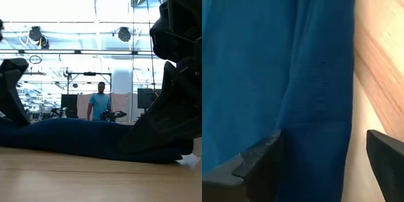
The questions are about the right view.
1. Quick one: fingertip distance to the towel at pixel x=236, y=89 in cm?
Approx. 10.6 centimetres.
